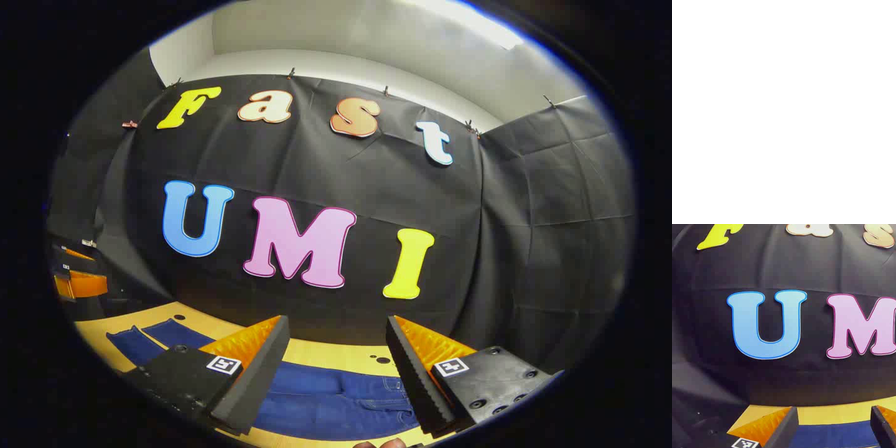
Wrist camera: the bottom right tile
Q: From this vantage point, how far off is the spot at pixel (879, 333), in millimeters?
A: 566 mm
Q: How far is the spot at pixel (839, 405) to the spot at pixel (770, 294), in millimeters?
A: 690 mm
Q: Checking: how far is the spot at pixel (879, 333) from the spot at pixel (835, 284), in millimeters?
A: 309 mm
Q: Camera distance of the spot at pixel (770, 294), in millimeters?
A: 618 mm
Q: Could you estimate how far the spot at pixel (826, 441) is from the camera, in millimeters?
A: 424 mm
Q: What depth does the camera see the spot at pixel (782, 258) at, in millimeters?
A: 603 mm
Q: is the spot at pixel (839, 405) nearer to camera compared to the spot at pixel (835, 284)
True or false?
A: False
